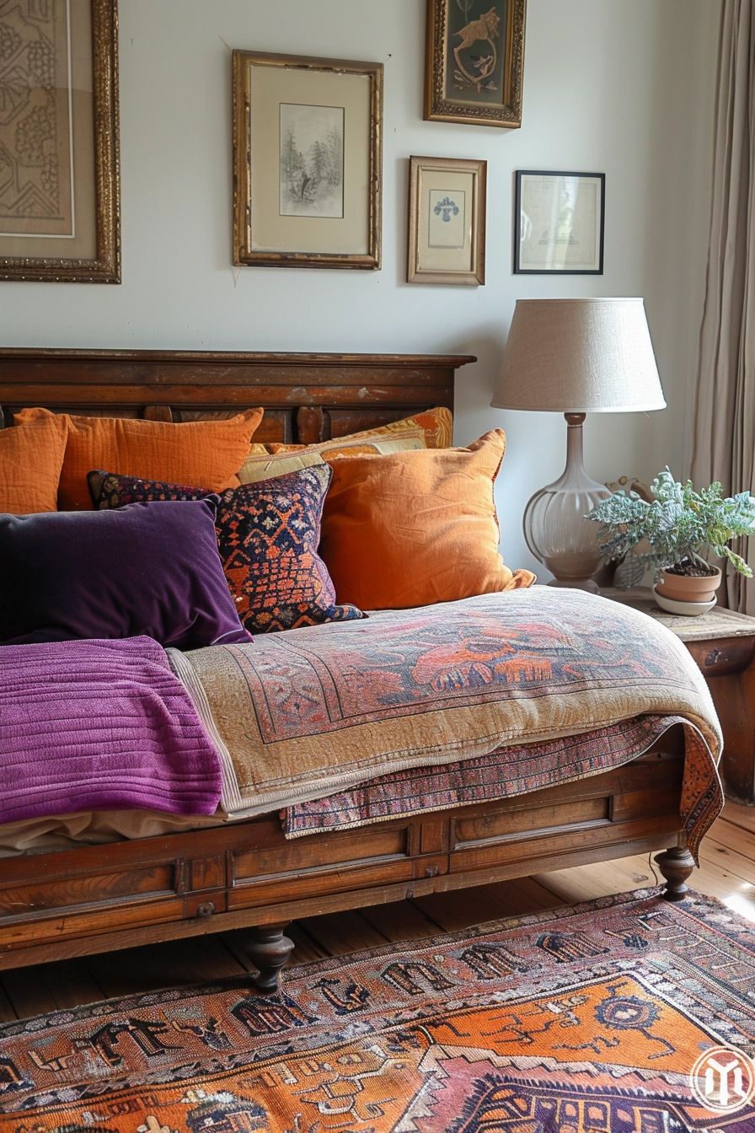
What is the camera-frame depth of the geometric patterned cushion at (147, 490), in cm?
240.8
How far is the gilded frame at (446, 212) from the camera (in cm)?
303.3
